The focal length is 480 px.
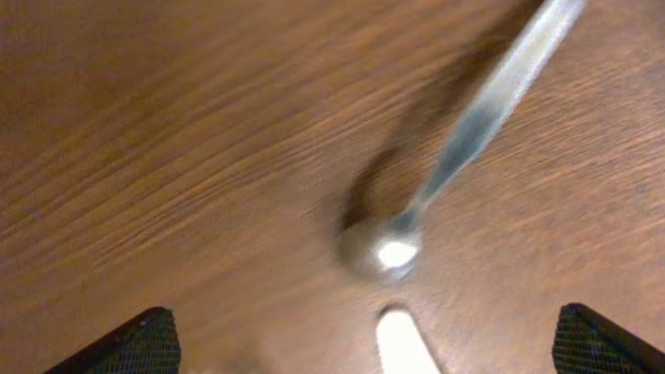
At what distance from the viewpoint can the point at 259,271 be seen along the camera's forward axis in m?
0.196

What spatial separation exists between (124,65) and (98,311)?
121 millimetres

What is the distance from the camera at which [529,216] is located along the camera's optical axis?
0.517ft

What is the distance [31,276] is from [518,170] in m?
0.220

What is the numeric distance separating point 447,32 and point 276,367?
15.9cm

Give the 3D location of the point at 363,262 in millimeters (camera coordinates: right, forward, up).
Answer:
(12, 181, -28)

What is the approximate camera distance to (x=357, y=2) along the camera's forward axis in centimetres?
14.4

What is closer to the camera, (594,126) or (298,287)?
(594,126)

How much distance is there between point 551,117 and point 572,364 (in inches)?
3.22

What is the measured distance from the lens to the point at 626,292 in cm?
16.0

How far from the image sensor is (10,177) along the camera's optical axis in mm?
209

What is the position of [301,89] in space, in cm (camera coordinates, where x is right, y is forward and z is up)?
(-1.0, 16.0, 3.3)

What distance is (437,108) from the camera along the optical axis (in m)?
0.151

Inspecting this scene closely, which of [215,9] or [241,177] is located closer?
[215,9]

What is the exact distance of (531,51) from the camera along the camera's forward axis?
133 mm

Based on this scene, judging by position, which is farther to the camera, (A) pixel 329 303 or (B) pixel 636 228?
(A) pixel 329 303

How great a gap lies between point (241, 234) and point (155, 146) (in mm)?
47

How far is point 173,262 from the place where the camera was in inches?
8.11

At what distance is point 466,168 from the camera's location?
0.513 ft

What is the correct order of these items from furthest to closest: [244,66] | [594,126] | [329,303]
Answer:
[329,303], [244,66], [594,126]

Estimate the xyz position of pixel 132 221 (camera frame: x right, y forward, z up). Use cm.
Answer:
(-8.2, 20.2, -1.4)

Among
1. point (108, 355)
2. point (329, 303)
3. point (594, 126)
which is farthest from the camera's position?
point (329, 303)

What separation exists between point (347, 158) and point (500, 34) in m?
0.065
